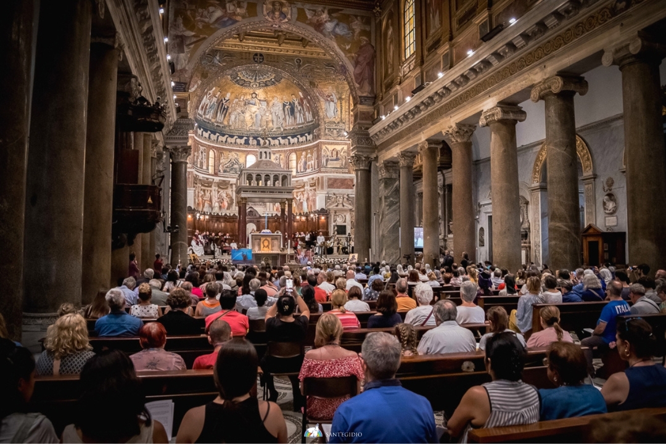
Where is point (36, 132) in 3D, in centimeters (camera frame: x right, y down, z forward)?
(-425, -129, 665)

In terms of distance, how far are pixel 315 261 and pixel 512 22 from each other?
18572 mm

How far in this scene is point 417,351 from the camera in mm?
4117

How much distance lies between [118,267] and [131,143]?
329 cm

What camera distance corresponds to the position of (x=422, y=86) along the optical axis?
1748cm

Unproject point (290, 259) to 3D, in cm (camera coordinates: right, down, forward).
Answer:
(-254, 221, 2745)

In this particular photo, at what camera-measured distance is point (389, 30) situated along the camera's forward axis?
856 inches

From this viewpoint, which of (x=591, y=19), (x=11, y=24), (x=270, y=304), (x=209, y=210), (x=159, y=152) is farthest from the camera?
(x=209, y=210)

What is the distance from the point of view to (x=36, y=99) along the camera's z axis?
670cm

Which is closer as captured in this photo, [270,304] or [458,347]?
[458,347]

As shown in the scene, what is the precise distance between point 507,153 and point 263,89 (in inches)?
1066

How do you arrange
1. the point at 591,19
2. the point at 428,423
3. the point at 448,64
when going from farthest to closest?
the point at 448,64
the point at 591,19
the point at 428,423

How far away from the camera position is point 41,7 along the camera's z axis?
22.8 feet

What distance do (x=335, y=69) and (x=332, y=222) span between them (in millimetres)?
11747

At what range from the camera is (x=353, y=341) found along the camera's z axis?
15.8 feet

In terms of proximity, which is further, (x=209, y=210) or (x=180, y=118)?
(x=209, y=210)

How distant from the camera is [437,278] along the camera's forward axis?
12.6 metres

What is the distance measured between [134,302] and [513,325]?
5912 millimetres

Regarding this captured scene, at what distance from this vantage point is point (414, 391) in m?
3.61

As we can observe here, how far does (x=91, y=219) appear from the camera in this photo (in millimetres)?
8484

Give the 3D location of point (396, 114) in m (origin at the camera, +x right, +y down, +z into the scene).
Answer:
(2.67, -4.50, 19.41)

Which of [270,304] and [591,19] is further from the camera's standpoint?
[591,19]

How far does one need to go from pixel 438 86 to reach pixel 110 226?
11793mm
